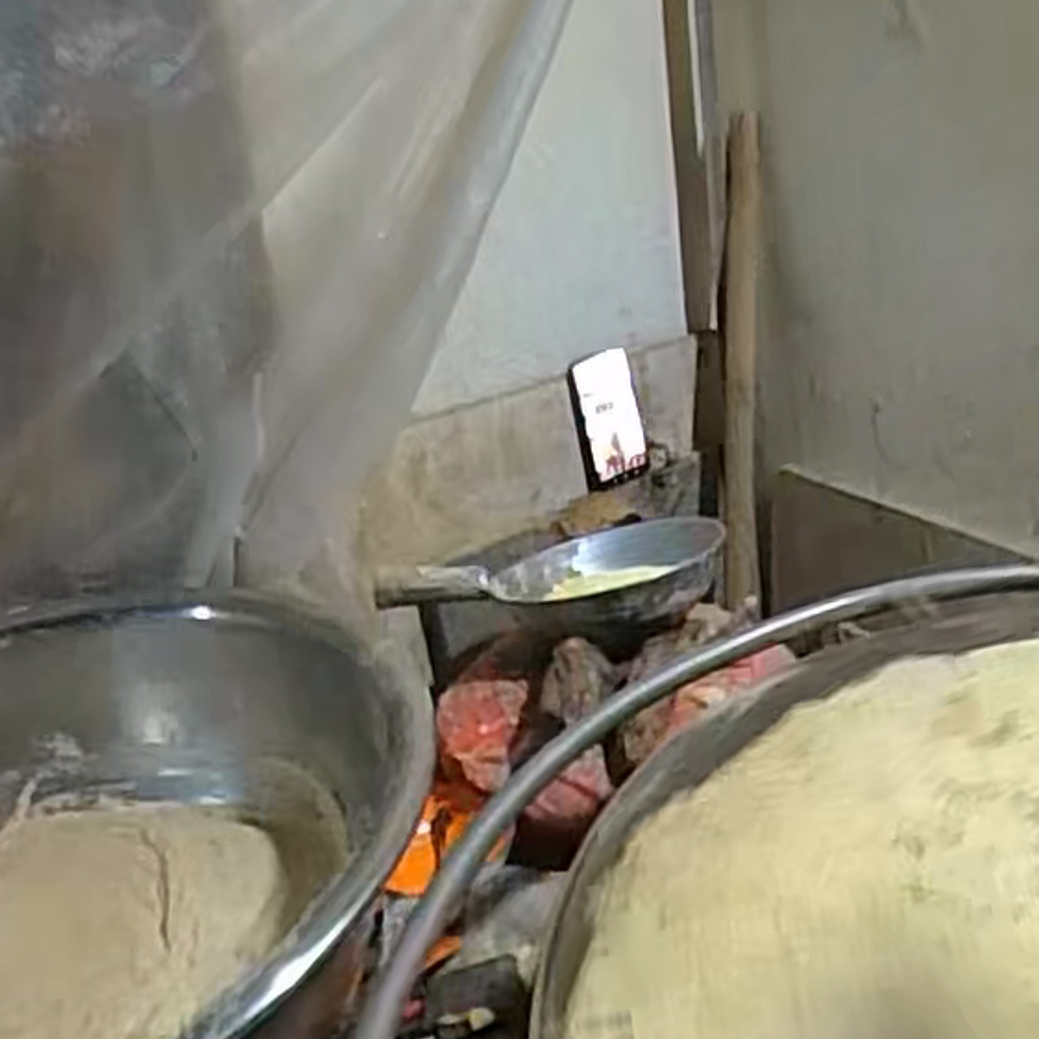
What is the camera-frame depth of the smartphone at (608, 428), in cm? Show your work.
Edges: (595, 353), (623, 484)
Actual size across the view ≈ 16.0 cm
Apparent size = √((623 - 595)² + (484 - 353)²) = 134 px
Focal length ≈ 1170 px
Depth = focal length × actual size / apparent size = 1170 × 16.0 / 134 = 139.7 cm
